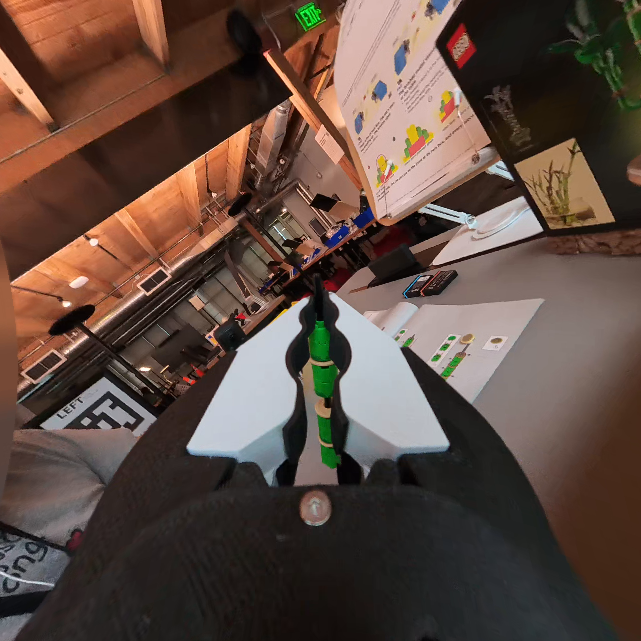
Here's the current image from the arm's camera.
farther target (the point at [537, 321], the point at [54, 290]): point at [54, 290]
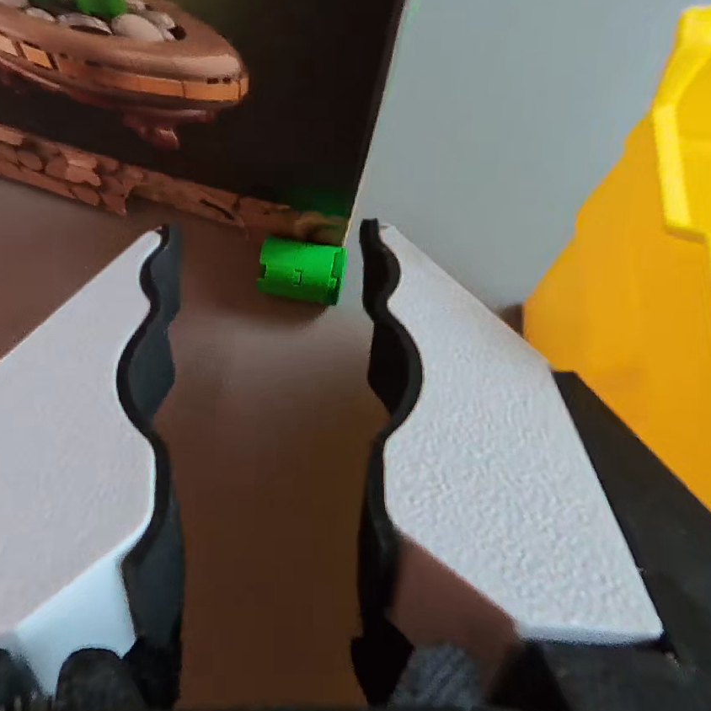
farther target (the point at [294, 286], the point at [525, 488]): point at [294, 286]
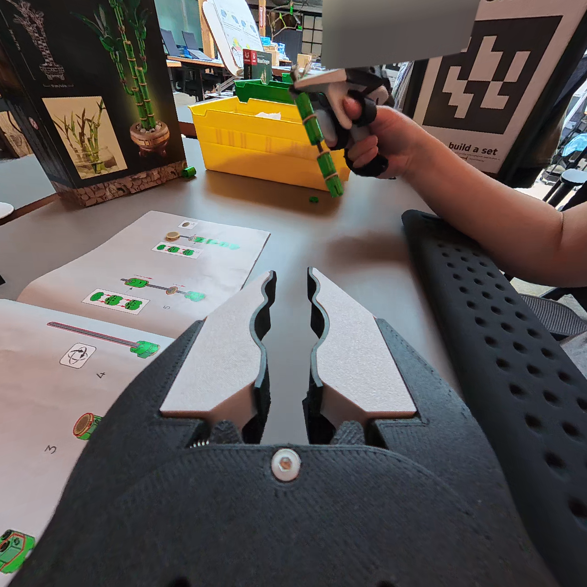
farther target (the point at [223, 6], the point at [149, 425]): point at [223, 6]
